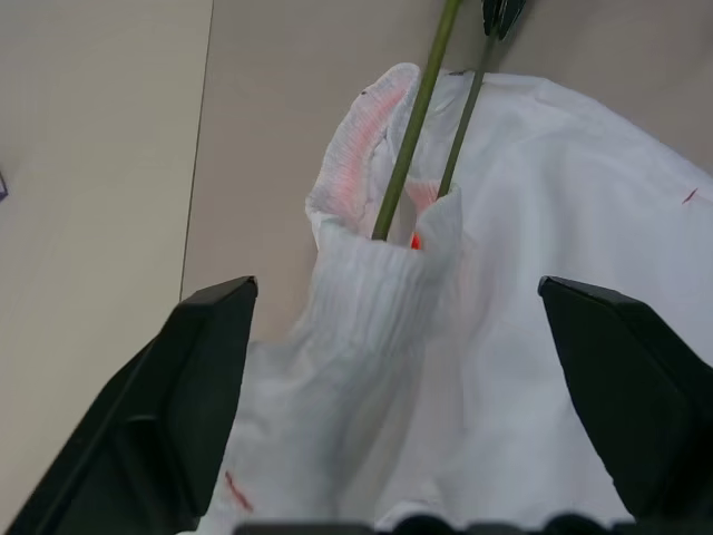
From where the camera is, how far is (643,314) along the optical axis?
7.5 centimetres

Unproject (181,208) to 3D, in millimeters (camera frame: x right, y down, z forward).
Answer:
(-127, -45, 319)

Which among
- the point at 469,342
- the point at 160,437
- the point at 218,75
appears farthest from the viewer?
the point at 218,75

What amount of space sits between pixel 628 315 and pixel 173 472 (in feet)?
0.255

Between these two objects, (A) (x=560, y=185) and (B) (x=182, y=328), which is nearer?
(B) (x=182, y=328)

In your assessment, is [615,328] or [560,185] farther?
[560,185]

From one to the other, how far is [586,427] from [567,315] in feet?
0.074

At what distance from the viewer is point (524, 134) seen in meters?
0.256

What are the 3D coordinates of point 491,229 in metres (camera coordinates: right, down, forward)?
(0.076, -0.023, 0.244)

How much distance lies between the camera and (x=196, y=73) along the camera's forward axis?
0.363 m

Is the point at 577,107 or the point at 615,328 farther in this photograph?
the point at 577,107

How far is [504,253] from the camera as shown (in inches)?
9.37

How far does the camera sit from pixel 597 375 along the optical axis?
0.264 ft

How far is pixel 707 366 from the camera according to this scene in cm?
6.7

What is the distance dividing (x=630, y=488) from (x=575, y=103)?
24.0 cm

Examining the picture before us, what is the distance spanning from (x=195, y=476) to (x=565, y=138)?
0.846ft

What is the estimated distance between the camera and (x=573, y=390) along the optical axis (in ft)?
0.294

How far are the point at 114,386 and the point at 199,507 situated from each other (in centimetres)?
2.4

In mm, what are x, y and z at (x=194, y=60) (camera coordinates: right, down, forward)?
(-137, -178, 369)

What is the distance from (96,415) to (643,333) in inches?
3.32

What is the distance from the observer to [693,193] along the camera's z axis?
0.228 m

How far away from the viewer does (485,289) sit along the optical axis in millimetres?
234

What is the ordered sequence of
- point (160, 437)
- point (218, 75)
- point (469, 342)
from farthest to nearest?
point (218, 75), point (469, 342), point (160, 437)
